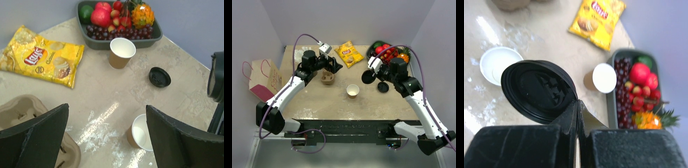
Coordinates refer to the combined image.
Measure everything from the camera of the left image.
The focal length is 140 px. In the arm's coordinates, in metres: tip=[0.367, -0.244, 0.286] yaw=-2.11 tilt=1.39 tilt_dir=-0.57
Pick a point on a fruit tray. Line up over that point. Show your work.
Fruit tray: pixel (99, 44)
Spot straight below the gripper: (93, 143)
Offset right in the image ≈ -0.004 m
Offset up in the image ≈ 0.328 m
Image right, in the arm's axes = (cos(yaw), sin(yaw)) = (cos(-2.11), sin(-2.11)) = (-0.513, -0.858)
Image up, in the arm's axes = (-sin(yaw), cos(yaw)) = (0.858, -0.513)
Move = offset right × image right + offset up × image up = -0.004 × (-0.513, -0.858) + 0.328 × (0.858, -0.513) = (0.283, -0.165) m
Target = tip + move = (0.367, -0.244) + (0.283, -0.165) = (0.650, -0.409) m
Distance to move = √(0.283² + (-0.165)²) = 0.328 m
Lined up before the move (within 0.02 m)? 0.328 ≥ 0.02, so no
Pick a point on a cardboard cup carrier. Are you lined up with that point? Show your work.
Cardboard cup carrier: pixel (21, 112)
Spot straight below the gripper: (93, 143)
Offset right in the image ≈ -0.183 m
Offset up in the image ≈ 0.059 m
Image right, in the arm's axes = (cos(yaw), sin(yaw)) = (cos(-2.11), sin(-2.11)) = (-0.513, -0.858)
Image up, in the arm's axes = (-sin(yaw), cos(yaw)) = (0.858, -0.513)
Move = offset right × image right + offset up × image up = -0.183 × (-0.513, -0.858) + 0.059 × (0.858, -0.513) = (0.145, 0.127) m
Target = tip + move = (0.367, -0.244) + (0.145, 0.127) = (0.512, -0.117) m
Distance to move = √(0.145² + 0.127²) = 0.193 m
Lined up (within 0.02 m)? 0.193 ≥ 0.02, so no
